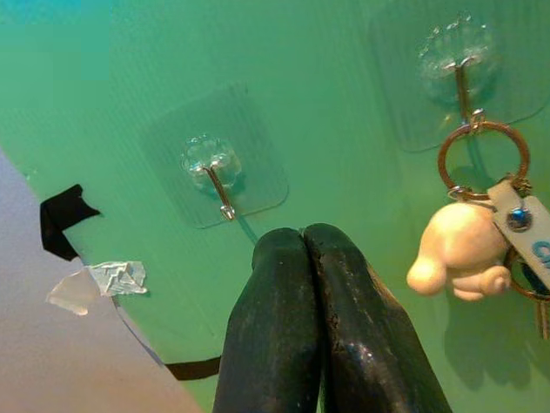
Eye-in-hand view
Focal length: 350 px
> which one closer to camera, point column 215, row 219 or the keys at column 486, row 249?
The keys at column 486, row 249.
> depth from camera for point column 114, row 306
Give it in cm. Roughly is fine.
Approx. 22 cm.
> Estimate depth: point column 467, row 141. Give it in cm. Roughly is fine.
Approx. 14 cm.
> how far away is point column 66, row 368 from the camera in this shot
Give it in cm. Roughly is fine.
Approx. 25 cm.
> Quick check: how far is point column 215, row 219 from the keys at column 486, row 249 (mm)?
Approx. 119 mm.
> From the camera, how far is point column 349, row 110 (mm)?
Approx. 141 mm.
